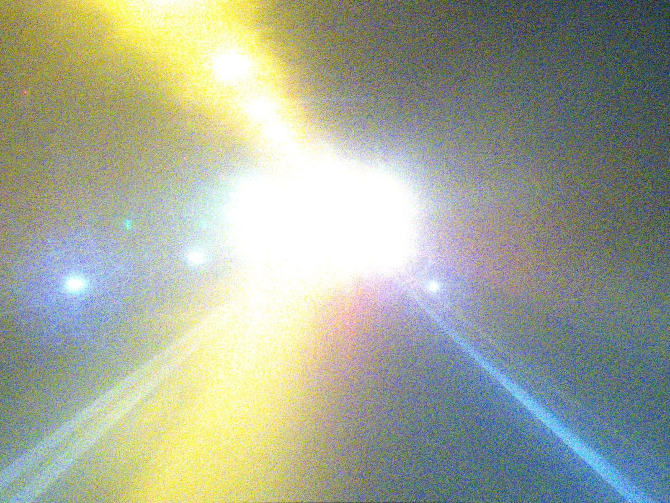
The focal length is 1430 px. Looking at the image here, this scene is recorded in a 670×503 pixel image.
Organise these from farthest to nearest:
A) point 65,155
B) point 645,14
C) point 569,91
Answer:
point 65,155 → point 569,91 → point 645,14

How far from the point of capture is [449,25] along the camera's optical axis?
26017mm

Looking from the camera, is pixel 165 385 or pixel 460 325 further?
pixel 460 325

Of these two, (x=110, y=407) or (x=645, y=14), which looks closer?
(x=110, y=407)

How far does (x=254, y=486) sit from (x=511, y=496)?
1.47 metres

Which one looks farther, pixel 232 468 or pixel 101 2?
pixel 101 2

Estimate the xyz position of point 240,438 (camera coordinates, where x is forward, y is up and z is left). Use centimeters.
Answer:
(1023, -132, 67)

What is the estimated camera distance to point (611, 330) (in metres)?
17.2

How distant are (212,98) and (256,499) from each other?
1370 inches

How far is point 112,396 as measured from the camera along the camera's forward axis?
12.3 meters

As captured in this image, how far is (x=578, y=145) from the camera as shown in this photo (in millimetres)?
21029

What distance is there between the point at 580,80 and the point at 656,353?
6378mm

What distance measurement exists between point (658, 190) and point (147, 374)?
590 cm

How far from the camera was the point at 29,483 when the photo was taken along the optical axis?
8.47m

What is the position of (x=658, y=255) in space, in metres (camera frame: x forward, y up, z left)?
(15.54, -0.05, -3.51)

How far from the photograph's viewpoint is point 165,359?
15796mm

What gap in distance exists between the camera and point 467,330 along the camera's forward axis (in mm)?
19907

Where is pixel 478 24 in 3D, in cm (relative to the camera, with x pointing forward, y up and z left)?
(2561, 401, -256)

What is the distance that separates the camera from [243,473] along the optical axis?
29.3 ft

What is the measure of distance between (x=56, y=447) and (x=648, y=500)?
13.2 ft

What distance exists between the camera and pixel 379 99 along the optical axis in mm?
41954

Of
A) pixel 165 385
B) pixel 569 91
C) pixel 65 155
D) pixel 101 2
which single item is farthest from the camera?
pixel 65 155

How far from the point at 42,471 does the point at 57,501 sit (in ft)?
1.71
